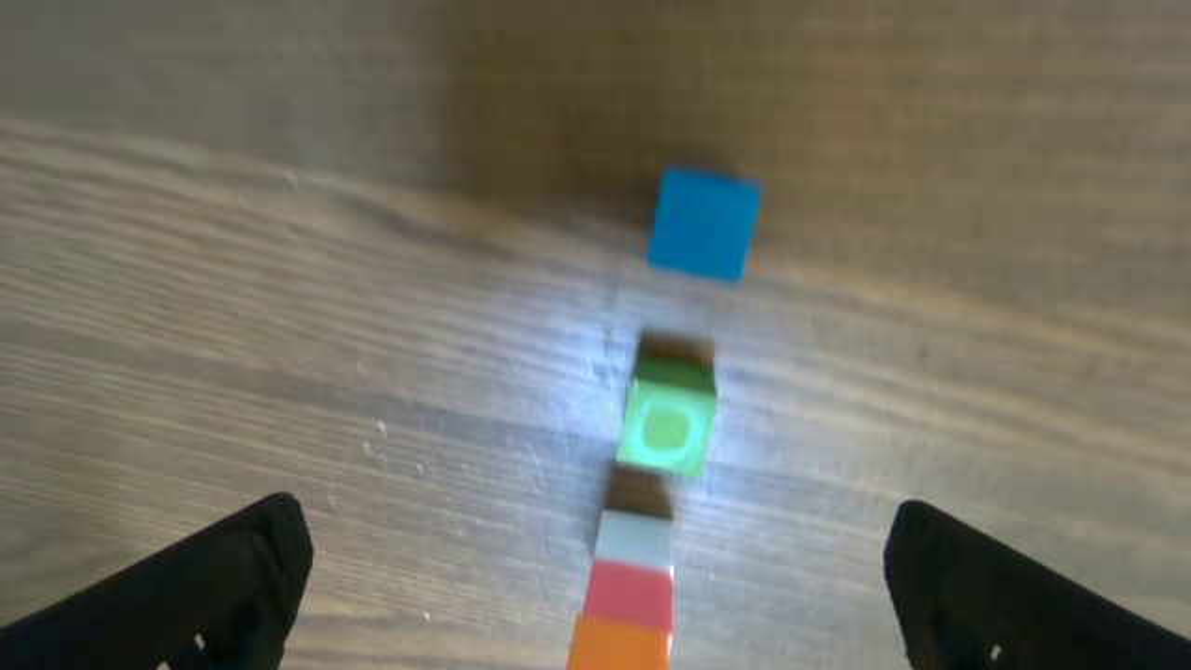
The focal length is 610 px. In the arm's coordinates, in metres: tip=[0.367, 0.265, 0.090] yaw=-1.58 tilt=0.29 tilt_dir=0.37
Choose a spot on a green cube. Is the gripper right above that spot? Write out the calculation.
Green cube: at (672, 391)
Spot straight below the gripper: (628, 380)
Offset right in the picture ≈ 0.013 m
Offset up in the picture ≈ -0.001 m
Picture right, in the arm's axes = (cos(yaw), sin(yaw)) = (cos(-1.58), sin(-1.58)) = (-0.009, -1.000)
Picture up, in the arm's axes = (-sin(yaw), cos(yaw)) = (1.000, -0.009)
Move = offset right · picture right + offset up · picture up = 0.013 · (-0.009, -1.000) + (-0.001) · (1.000, -0.009) = (-0.001, -0.013) m
Target = tip + move = (0.367, 0.265) + (-0.001, -0.013) = (0.366, 0.252) m
Distance to move = √((-0.001)² + (-0.013)²) = 0.013 m
Lined up (within 0.02 m)? 0.013 < 0.02, so yes
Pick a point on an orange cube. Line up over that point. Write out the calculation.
Orange cube: at (605, 635)
Spot straight below the gripper: (628, 380)
Offset right in the picture ≈ -0.001 m
Offset up in the picture ≈ -0.060 m
Picture right, in the arm's axes = (cos(yaw), sin(yaw)) = (cos(-1.58), sin(-1.58)) = (-0.009, -1.000)
Picture up, in the arm's axes = (-sin(yaw), cos(yaw)) = (1.000, -0.009)
Move = offset right · picture right + offset up · picture up = -0.001 · (-0.009, -1.000) + (-0.060) · (1.000, -0.009) = (-0.060, 0.002) m
Target = tip + move = (0.367, 0.265) + (-0.060, 0.002) = (0.307, 0.267) m
Distance to move = √((-0.060)² + 0.002²) = 0.060 m
Lined up before moving (within 0.02 m)? 0.060 ≥ 0.02, so no
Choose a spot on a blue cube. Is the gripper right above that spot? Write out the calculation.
Blue cube: at (709, 203)
Spot straight below the gripper: (628, 380)
Offset right in the picture ≈ 0.020 m
Offset up in the picture ≈ 0.052 m
Picture right, in the arm's axes = (cos(yaw), sin(yaw)) = (cos(-1.58), sin(-1.58)) = (-0.009, -1.000)
Picture up, in the arm's axes = (-sin(yaw), cos(yaw)) = (1.000, -0.009)
Move = offset right · picture right + offset up · picture up = 0.020 · (-0.009, -1.000) + 0.052 · (1.000, -0.009) = (0.052, -0.020) m
Target = tip + move = (0.367, 0.265) + (0.052, -0.020) = (0.419, 0.245) m
Distance to move = √(0.052² + (-0.020)²) = 0.056 m
Lined up (within 0.02 m)? 0.056 ≥ 0.02, so no
